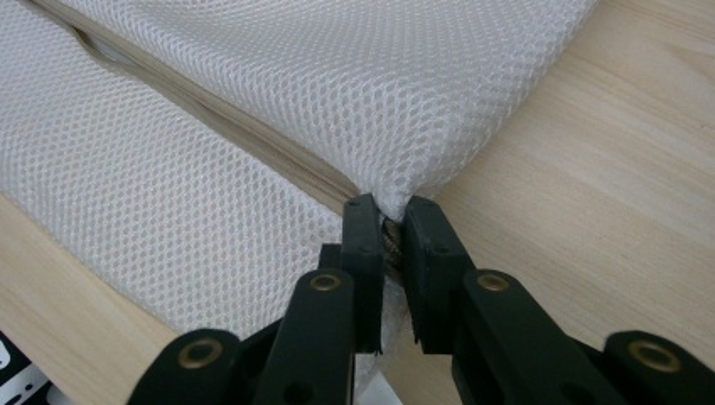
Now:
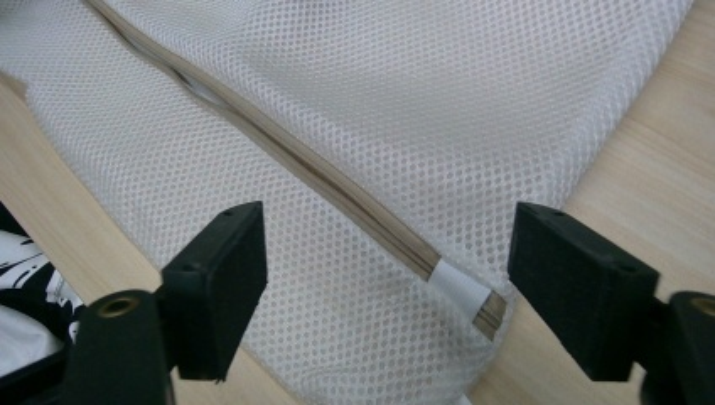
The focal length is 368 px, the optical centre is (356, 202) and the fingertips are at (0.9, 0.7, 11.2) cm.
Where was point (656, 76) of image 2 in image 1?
[609, 10]
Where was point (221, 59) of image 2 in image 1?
[119, 10]
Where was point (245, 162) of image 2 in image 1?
[156, 121]
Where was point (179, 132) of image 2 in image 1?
[83, 95]
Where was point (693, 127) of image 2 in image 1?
[650, 65]
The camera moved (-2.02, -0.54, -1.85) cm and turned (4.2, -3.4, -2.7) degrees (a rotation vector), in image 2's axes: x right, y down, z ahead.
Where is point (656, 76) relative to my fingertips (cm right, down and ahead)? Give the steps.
Match in image 1: (609, 10)
Lens distortion: small
Without the rotation = (609, 10) rotated by (-4.2, 3.4, 2.7) degrees = (641, 48)
Parallax in y = 48 − 76 = -28 px
Pixels from centre = 48 − 202 = -154 px
Depth = (focal length × move down − pixels from centre × move ahead) ÷ parallax = (368 × (-0.54) − (-154) × (-1.85)) ÷ (-28) = (-198.72 − 284.9) ÷ (-28) = -483.62 ÷ (-28) = 17.3 cm
Right of the camera ≈ 14.3 cm
Down from the camera ≈ -6.0 cm
Offset = (right, down, depth) − fingertips = (14.3, -6.0, 17.3) − (0.9, 0.7, 11.2) = (13.4, -6.7, 6.1) cm
Between the fingers? no
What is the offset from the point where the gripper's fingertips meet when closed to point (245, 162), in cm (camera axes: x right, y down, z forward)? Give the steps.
Match in image 1: (156, 121)
Lens distortion: small
Without the rotation = (156, 121) rotated by (-4.2, 3.4, 2.7) degrees = (189, 142)
Parallax in x = 189 − 245 = -56 px
Pixels from centre = 189 − 356 = -167 px
Depth = (focal length × move right − pixels from centre × move ahead) ÷ parallax = (368 × (-2.02) − (-167) × (-1.85)) ÷ (-56) = (-743.36 − 308.95) ÷ (-56) = -1052.31 ÷ (-56) = 18.8 cm
Right of the camera = (x − centre x) × depth ÷ focal length = (245 − 356) × 18.8 ÷ 368 = -5.7 cm
Down from the camera = (y − centre y) × depth ÷ focal length = (162 − 202) × 18.8 ÷ 368 = -2.0 cm
Offset = (right, down, depth) − fingertips = (-5.7, -2.0, 18.8) − (0.9, 0.7, 11.2) = (-6.6, -2.7, 7.6) cm
Between the fingers? no
